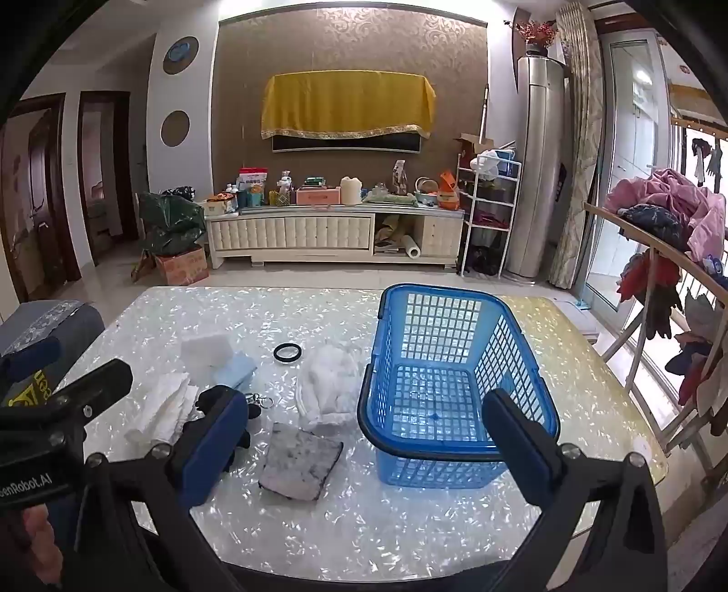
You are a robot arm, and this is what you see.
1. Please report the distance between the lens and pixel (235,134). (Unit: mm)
1606
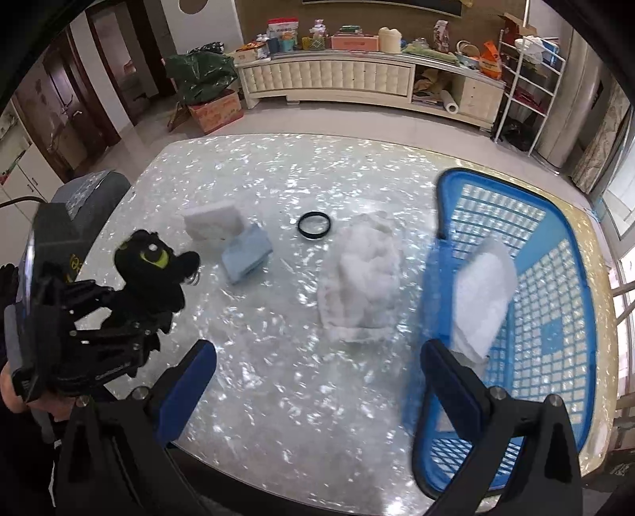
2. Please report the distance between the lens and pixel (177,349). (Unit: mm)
268
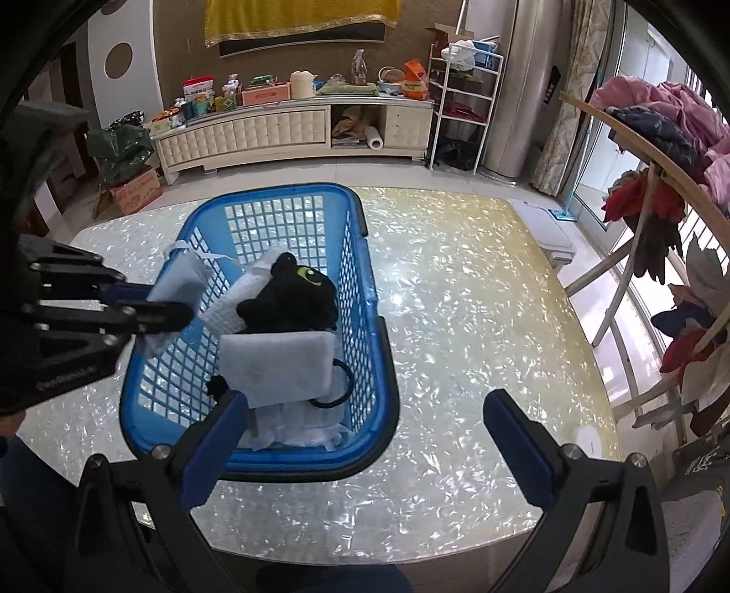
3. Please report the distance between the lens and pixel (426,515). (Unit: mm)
207
